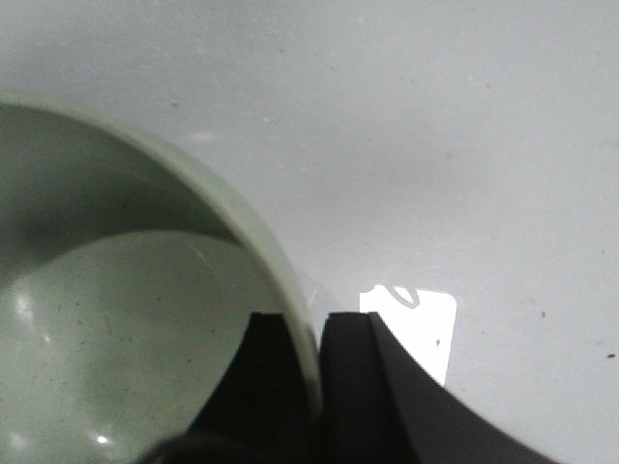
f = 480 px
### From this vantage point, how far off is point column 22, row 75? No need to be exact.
around 0.19 meters

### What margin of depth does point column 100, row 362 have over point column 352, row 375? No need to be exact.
around 0.08 meters

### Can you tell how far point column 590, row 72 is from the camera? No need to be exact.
around 0.19 meters

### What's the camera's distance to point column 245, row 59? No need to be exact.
around 0.19 meters

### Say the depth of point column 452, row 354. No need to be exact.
around 0.20 meters

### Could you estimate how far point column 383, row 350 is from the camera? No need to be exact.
around 0.10 meters

